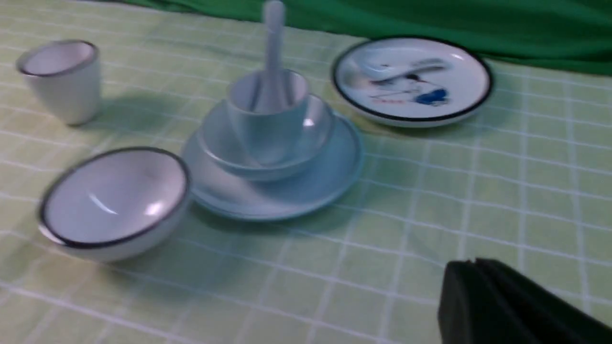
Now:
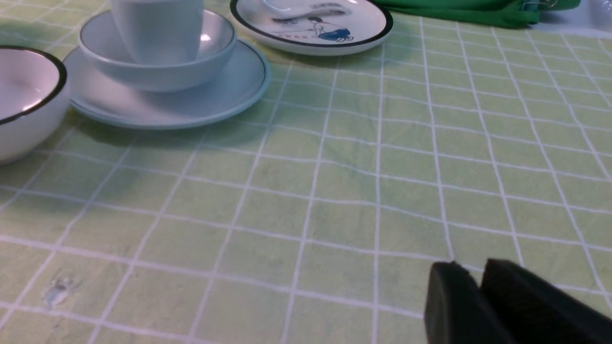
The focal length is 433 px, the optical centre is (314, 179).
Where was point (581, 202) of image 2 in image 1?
out of view
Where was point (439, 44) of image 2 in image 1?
[542, 103]
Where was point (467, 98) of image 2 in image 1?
[567, 176]
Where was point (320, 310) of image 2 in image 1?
out of view
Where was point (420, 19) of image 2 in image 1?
[524, 70]
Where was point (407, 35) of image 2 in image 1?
[509, 92]
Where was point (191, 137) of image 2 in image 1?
[286, 221]
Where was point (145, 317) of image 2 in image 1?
out of view
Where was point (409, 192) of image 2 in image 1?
hidden
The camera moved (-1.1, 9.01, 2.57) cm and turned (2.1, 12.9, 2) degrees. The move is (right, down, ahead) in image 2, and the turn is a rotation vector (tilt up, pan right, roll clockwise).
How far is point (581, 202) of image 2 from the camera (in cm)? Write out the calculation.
In image 1: out of view, so can't triangulate
Estimated depth: about 34.4 cm
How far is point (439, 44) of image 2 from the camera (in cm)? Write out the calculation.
In image 1: (542, 103)
Lens distortion: small
Without the rotation = (542, 103) rotated by (-2.1, -12.9, -2) degrees = (426, 119)
Shift in y = 119 - 44 = 75 px
Pixels from centre = 119 - 179 = -60 px
Depth = (focal length * move down - pixels from centre * move ahead) / shift = (433 * 9.01 - (-60) * 2.57) / 75 = (3901.33 - (-154.2)) / 75 = 4055.53 / 75 = 54.1 cm
